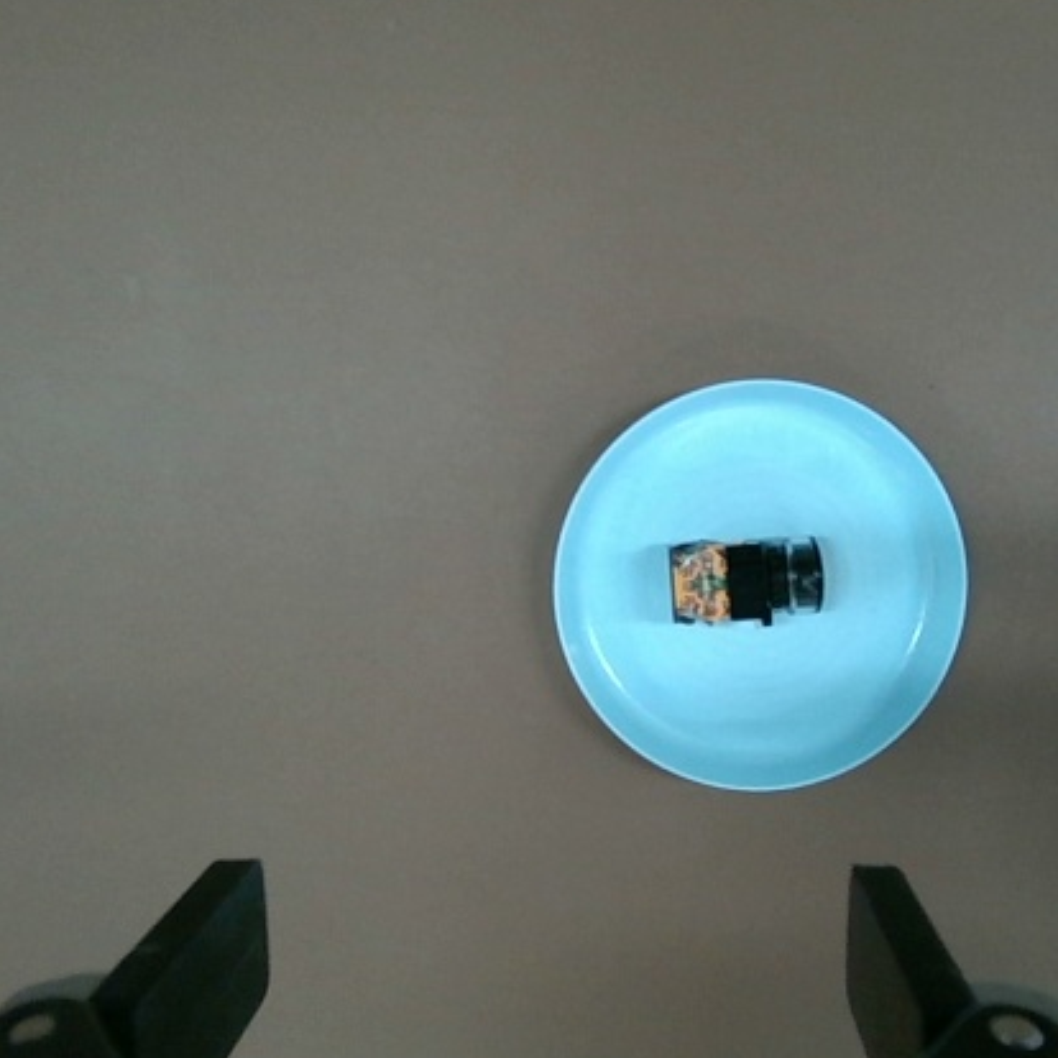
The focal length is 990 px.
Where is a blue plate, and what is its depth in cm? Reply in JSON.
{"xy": [739, 706], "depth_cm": 46.5}
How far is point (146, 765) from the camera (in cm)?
46.5
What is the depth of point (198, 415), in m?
0.454
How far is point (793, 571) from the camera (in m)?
0.428
